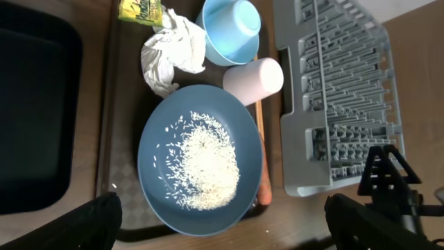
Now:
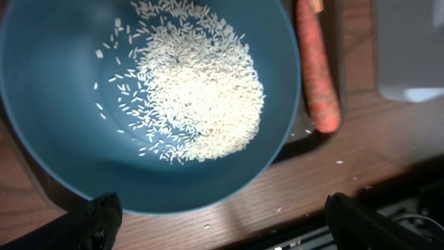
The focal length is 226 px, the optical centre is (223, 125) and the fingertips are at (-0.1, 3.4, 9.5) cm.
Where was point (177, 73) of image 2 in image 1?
[202, 151]
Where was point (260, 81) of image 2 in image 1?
[237, 167]
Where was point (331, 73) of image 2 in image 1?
[268, 171]
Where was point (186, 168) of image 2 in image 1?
[192, 213]
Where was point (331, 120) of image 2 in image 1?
[268, 196]
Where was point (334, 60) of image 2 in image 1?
[269, 166]
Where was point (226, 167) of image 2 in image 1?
[215, 215]
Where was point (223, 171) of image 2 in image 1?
[213, 218]
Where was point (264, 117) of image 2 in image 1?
[239, 187]
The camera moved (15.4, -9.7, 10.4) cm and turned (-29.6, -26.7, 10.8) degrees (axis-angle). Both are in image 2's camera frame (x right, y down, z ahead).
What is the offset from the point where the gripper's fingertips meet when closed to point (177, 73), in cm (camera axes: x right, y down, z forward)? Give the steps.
Match in image 1: (202, 151)
Lens distortion: small
Corrected for the turn = (202, 151) rotated by (29.6, 26.7, -10.8) degrees = (310, 17)
Shift in x = 310 − 177 = 133 px
Pixels from centre = 310 − 223 = 87 px
Depth = (focal length × move right − pixels from centre × move ahead) / shift = (226 × 15.4 − 87 × 10.4) / 133 = (3480.4 − 904.8) / 133 = 2575.6 / 133 = 19.4 cm
Right of the camera = (x − centre x) × depth / focal length = (177 − 223) × 19.4 / 226 = -3.9 cm
Down from the camera = (y − centre y) × depth / focal length = (73 − 125) × 19.4 / 226 = -4.5 cm
From the fingertips = (right, down, depth) − fingertips = (-3.9, -4.5, 19.4) − (-0.1, 3.4, 9.5) = (-3.8, -7.9, 9.9) cm
Is that point where the fingertips would close? no
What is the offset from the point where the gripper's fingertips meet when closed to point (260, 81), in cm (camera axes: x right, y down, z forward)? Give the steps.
Match in image 1: (237, 167)
Lens distortion: small
Corrected for the turn = (237, 167) rotated by (29.6, 26.7, -10.8) degrees = (358, 26)
Shift in x = 358 − 260 = 98 px
Pixels from centre = 358 − 223 = 135 px
Depth = (focal length × move right − pixels from centre × move ahead) / shift = (226 × 15.4 − 135 × 10.4) / 98 = (3480.4 − 1404) / 98 = 2076.4 / 98 = 21.2 cm
Right of the camera = (x − centre x) × depth / focal length = (260 − 223) × 21.2 / 226 = 3.5 cm
Down from the camera = (y − centre y) × depth / focal length = (81 − 125) × 21.2 / 226 = -4.1 cm
From the fingertips = (right, down, depth) − fingertips = (3.5, -4.1, 21.2) − (-0.1, 3.4, 9.5) = (3.6, -7.5, 11.7) cm
Is that point where the fingertips would close? no
